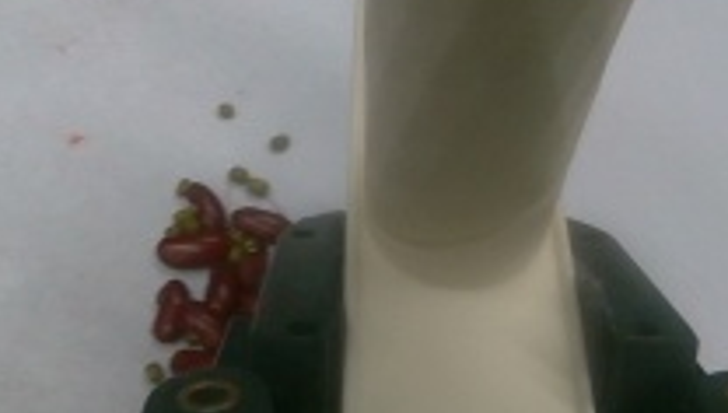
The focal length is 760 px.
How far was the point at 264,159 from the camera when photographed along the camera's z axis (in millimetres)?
210

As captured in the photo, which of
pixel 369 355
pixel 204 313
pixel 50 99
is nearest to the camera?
pixel 369 355

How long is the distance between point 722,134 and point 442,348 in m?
0.204

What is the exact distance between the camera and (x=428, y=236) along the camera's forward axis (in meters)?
0.094

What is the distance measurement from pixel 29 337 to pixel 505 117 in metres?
0.132

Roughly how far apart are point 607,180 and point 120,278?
14.2cm

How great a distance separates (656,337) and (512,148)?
0.025 meters

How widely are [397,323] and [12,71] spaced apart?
0.167m

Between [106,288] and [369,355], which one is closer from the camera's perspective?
[369,355]

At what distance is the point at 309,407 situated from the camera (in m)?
0.078

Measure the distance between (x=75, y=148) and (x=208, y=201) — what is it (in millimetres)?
38

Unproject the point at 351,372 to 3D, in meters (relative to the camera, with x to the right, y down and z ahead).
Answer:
(-0.001, 0.019, 0.084)

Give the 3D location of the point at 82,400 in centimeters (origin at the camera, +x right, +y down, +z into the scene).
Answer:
(-6.1, 4.2, 16.2)

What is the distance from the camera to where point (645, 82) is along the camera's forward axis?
0.853 feet

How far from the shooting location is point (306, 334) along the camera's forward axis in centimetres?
8.2

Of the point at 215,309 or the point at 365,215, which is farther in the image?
the point at 215,309

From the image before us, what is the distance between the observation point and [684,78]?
10.45 inches

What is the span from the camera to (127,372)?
0.168 meters

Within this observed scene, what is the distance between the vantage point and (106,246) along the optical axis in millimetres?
185

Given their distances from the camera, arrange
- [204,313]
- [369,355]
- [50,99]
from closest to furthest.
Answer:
[369,355], [204,313], [50,99]

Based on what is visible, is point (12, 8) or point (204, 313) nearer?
point (204, 313)

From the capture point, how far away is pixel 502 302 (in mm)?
90

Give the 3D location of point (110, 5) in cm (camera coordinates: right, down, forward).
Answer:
(-7.6, -6.0, 23.4)
